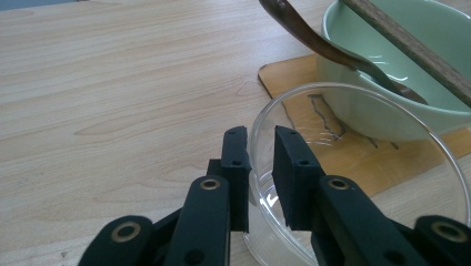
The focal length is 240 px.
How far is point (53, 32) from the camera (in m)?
0.233
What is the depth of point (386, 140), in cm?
16.8
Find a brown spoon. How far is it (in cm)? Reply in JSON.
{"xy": [290, 22], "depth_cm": 8.2}
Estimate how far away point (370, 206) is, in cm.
6.1
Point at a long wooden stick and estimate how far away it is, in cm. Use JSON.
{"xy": [426, 58], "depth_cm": 13.3}
